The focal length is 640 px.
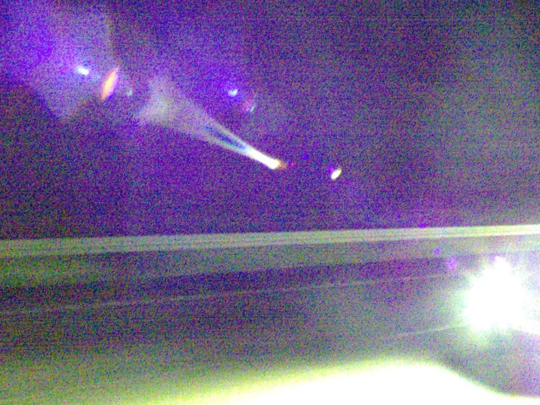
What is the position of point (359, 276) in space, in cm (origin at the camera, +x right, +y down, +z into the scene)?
(180, 143, 1280)

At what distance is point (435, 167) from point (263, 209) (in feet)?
21.2

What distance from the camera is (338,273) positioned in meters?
13.5

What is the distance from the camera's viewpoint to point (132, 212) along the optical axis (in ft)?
59.5

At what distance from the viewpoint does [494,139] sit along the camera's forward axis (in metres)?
23.5

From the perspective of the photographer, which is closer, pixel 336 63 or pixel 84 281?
pixel 84 281

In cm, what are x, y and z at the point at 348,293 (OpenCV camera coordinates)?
(129, 144, 1049)

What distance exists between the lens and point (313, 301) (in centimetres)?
972

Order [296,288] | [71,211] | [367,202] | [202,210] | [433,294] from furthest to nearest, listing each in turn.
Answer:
[367,202]
[202,210]
[71,211]
[296,288]
[433,294]

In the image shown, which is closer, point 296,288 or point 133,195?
point 296,288

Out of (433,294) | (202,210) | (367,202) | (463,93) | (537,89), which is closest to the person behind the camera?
(433,294)

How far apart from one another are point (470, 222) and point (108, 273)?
14251 millimetres

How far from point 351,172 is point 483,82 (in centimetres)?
1115

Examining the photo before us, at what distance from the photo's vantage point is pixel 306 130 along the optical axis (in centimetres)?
1934

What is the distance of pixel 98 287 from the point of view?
12.0 m

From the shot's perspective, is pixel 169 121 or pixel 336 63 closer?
pixel 336 63

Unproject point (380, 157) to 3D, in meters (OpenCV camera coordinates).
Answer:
(3.40, -1.34, 19.72)

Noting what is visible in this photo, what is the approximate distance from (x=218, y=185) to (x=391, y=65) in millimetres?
6551

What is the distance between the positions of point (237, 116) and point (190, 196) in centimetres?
497

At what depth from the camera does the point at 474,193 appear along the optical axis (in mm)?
23251

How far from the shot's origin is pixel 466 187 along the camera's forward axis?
23658 millimetres

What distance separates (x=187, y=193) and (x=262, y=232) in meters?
2.32

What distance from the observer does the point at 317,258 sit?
1608cm
